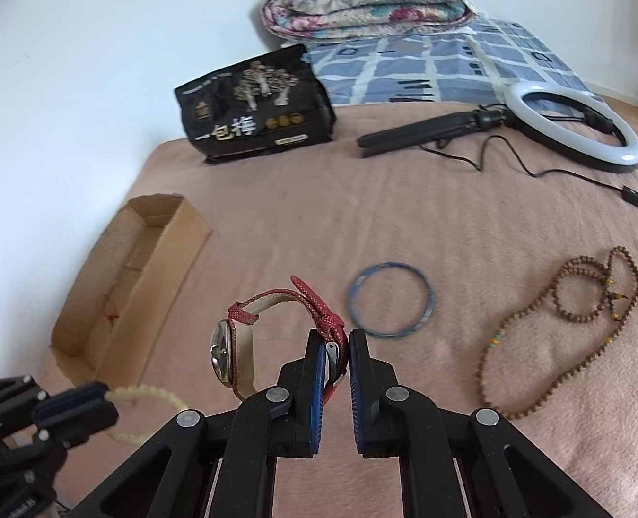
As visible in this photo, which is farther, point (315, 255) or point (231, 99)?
point (231, 99)

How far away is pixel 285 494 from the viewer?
168mm

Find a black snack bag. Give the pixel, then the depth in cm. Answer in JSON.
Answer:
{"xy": [257, 105], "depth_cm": 37.5}

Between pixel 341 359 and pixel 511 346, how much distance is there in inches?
6.13

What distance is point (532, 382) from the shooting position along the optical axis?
0.158 m

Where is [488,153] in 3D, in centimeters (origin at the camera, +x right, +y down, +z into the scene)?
(20.9, -13.3, 30.1)

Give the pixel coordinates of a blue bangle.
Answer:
(391, 301)

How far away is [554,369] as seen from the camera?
0.155m

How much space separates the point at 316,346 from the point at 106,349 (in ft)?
0.804

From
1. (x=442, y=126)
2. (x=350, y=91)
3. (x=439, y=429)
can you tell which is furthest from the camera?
(x=350, y=91)

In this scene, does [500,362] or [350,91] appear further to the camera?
[350,91]

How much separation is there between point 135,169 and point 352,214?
22.08 inches

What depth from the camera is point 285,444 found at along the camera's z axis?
6.4cm

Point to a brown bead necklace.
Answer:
(574,322)

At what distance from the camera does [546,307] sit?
18.4 centimetres

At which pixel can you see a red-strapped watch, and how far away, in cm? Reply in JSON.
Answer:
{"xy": [234, 355], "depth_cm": 12.0}

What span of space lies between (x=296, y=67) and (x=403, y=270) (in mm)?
296

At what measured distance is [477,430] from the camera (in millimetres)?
59

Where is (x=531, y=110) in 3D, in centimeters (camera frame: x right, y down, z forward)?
(28.9, -20.9, 28.3)

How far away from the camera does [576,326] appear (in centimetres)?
16.4

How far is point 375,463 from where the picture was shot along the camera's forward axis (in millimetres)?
166
